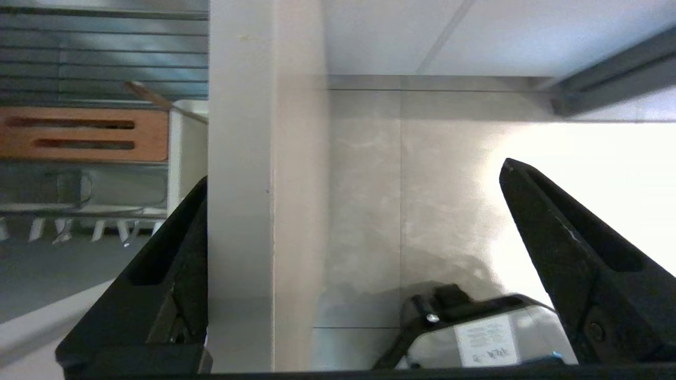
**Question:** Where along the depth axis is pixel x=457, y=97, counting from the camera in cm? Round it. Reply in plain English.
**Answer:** The z-distance from the camera to pixel x=457, y=97 is 86 centimetres.

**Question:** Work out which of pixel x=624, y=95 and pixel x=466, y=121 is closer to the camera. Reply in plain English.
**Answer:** Weighing pixel x=624, y=95 against pixel x=466, y=121 for camera distance, the nearer is pixel x=624, y=95.

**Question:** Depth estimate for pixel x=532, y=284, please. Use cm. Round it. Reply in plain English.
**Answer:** Relative to the camera, pixel x=532, y=284 sits at a depth of 88 centimetres.

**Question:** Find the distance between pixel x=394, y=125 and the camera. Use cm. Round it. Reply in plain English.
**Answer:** The distance between the camera and pixel x=394, y=125 comes out to 87 centimetres.

